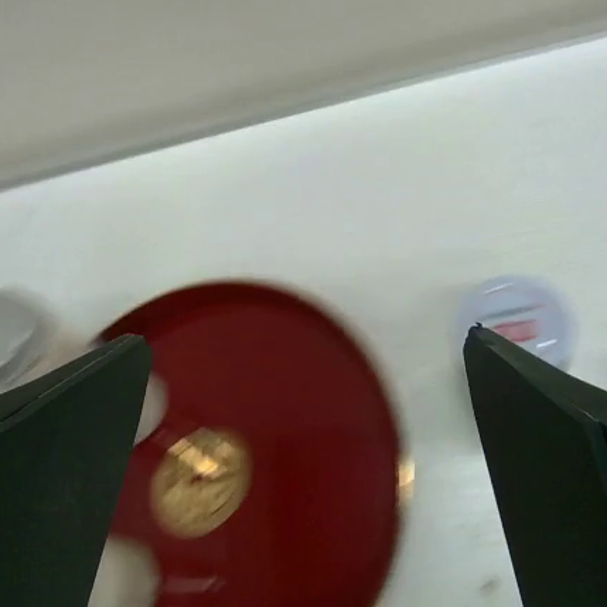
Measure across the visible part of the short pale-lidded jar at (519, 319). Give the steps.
Actual size ≈ 5.5 cm
Endpoints: (462, 314), (570, 325)
Size in pixels = √((570 - 462)² + (325 - 314)²) = 109 px
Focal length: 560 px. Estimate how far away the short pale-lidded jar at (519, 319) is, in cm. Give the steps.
Distance from the camera = focal length × actual size / size in pixels = 560 × 5.5 / 109 = 28.3 cm
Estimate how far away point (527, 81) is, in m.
0.500
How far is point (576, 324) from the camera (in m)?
0.378
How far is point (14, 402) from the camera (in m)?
0.096
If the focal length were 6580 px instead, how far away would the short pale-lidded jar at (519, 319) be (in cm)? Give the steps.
Distance from the camera = focal length × actual size / size in pixels = 6580 × 5.5 / 109 = 332.0 cm
